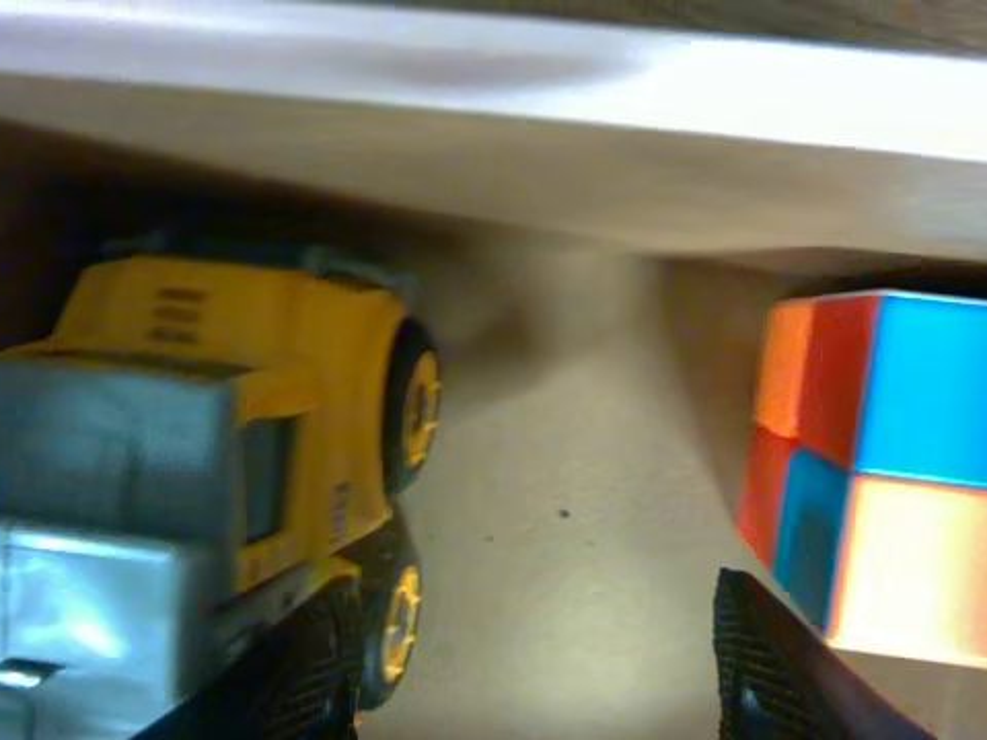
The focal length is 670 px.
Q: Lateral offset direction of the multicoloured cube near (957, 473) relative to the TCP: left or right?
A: right
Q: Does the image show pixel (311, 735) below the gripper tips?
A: yes
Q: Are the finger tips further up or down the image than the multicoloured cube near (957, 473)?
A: down
